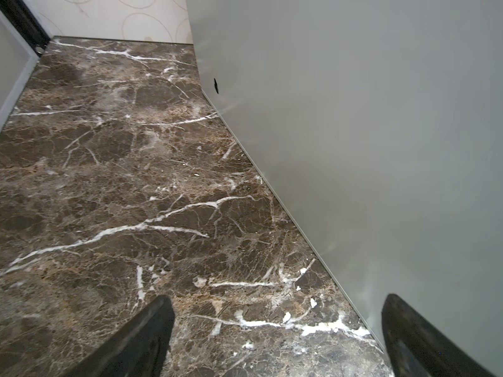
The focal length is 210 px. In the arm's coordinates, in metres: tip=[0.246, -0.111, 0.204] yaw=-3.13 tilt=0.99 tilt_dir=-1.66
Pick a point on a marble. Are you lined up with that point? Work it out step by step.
Marble: pixel (129, 207)
Where the gripper would land if it went straight down: (249, 315)
Error right in the picture ≈ -0.179 m
Error up in the picture ≈ 0.127 m
Picture right, in the arm's axes = (cos(yaw), sin(yaw)) = (cos(-3.13), sin(-3.13)) = (-1.000, -0.012)
Picture up, in the arm's axes = (-sin(yaw), cos(yaw)) = (0.012, -1.000)
Move = error right × picture right + error up × picture up = -0.179 × (-1.000, -0.012) + 0.127 × (0.012, -1.000) = (0.181, -0.125) m
Goal = tip + move = (0.246, -0.111) + (0.181, -0.125) = (0.427, -0.236) m
Length of the move = √(0.181² + (-0.125)²) = 0.220 m
Lined up (within 0.02 m)? 0.220 ≥ 0.02, so no
